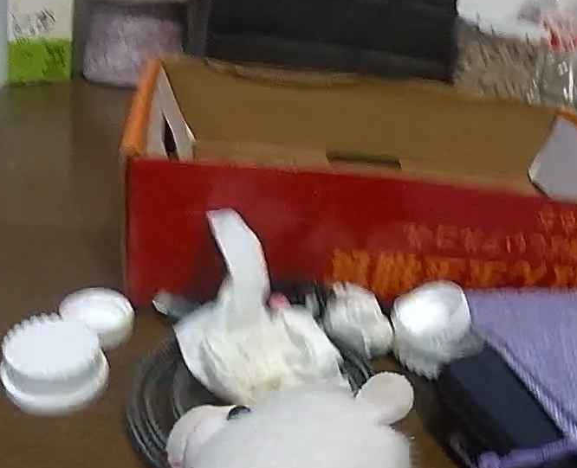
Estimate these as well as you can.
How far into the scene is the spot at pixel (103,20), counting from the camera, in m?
0.647 m
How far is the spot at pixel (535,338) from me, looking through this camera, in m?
0.236 m
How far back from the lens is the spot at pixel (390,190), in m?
0.262 m
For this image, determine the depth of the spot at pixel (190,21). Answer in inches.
27.1 in
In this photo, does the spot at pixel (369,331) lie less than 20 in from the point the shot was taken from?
yes
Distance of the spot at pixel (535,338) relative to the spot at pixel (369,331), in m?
0.066 m
